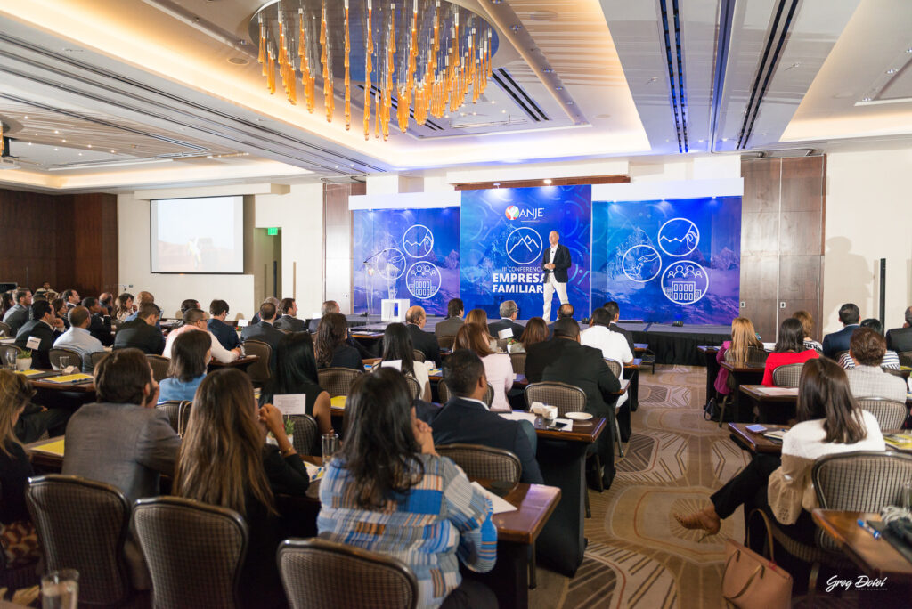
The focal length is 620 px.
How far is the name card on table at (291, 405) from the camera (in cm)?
319.9
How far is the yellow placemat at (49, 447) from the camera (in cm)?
307.2
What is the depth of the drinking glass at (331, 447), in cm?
280.9
